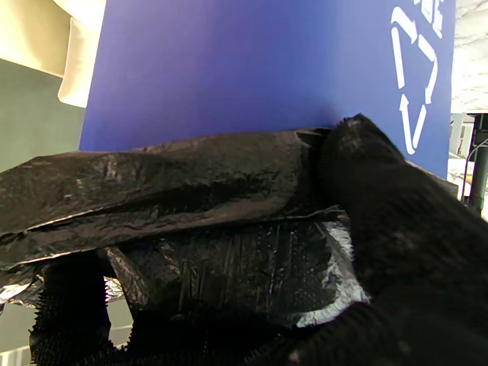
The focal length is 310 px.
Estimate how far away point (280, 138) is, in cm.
8.8
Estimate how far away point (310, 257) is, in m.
0.090
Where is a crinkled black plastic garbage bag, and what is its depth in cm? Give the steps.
Pixel: (223, 239)
Endpoints: (149, 147), (158, 313)
Size in pixels = √((158 - 149)² + (313 - 147)²) = 166 px
Physical size ≈ 4.9 cm
Depth = focal length × physical size / size in pixels = 310 × 4.9 / 166 = 9.2 cm
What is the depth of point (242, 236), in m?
0.088
